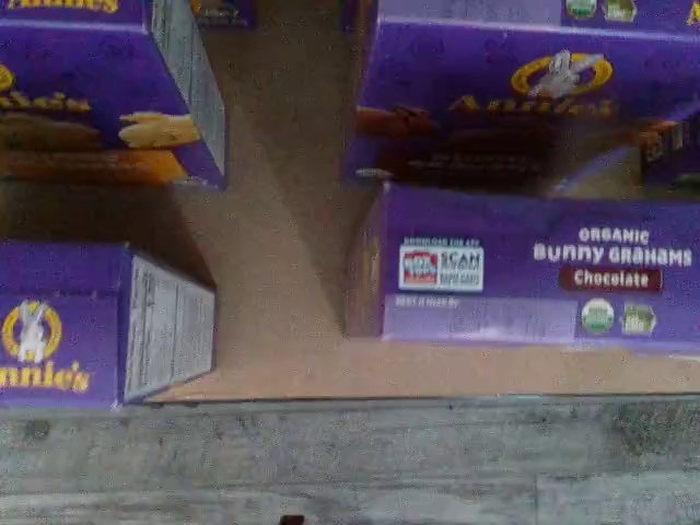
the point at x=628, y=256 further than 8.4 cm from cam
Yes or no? Yes.
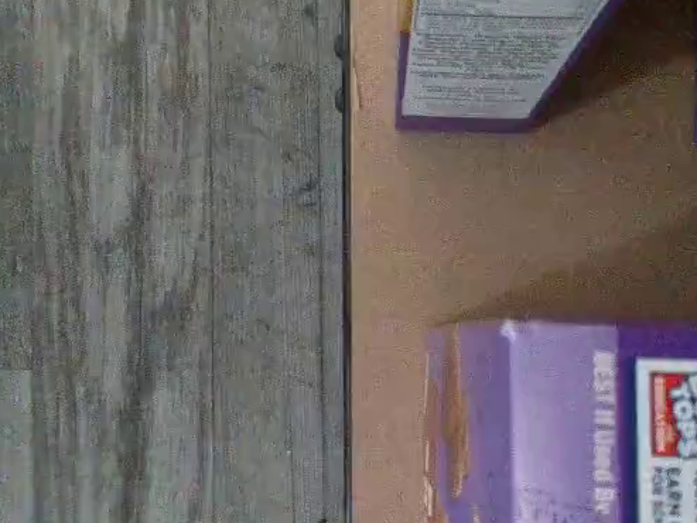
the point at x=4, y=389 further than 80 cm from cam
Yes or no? No.
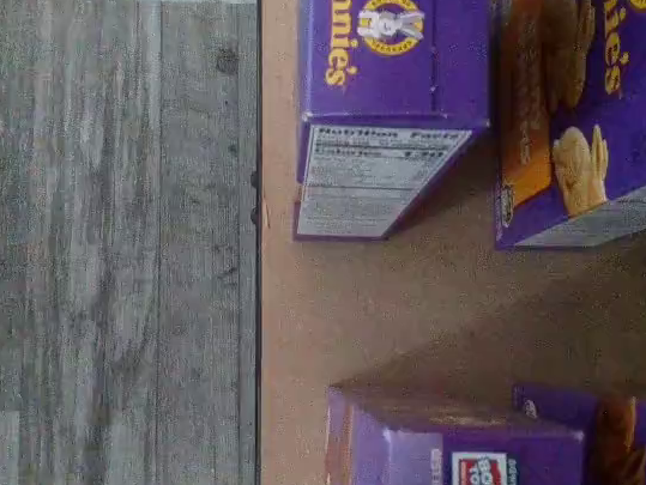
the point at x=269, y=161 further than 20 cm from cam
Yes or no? Yes.
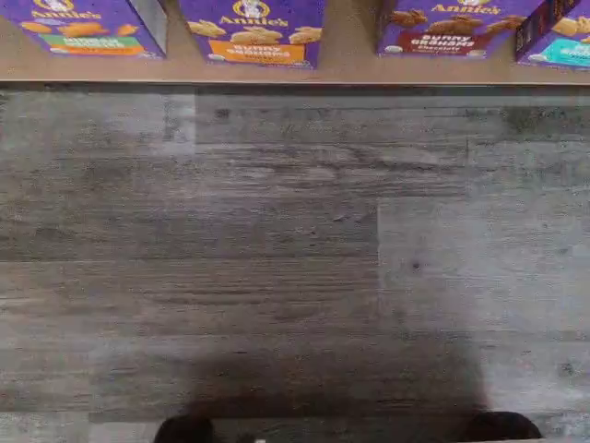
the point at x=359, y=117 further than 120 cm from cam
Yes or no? No.
